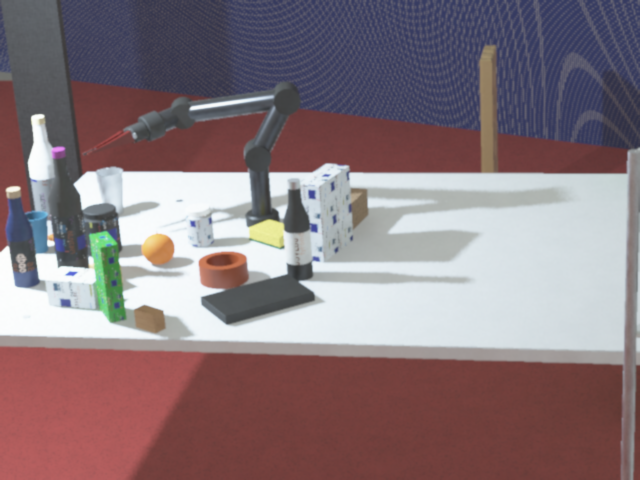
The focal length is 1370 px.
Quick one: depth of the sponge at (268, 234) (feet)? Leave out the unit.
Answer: 10.8
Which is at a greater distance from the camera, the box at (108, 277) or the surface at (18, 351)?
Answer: surface at (18, 351)
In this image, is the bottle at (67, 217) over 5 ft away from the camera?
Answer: Yes
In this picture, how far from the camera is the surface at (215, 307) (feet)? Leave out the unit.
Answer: 9.6
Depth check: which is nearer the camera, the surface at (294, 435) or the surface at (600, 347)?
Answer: surface at (600, 347)
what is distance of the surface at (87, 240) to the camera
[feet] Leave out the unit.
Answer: 10.8
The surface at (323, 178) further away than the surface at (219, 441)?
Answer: No
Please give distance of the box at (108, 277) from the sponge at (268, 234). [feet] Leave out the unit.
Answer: 1.7
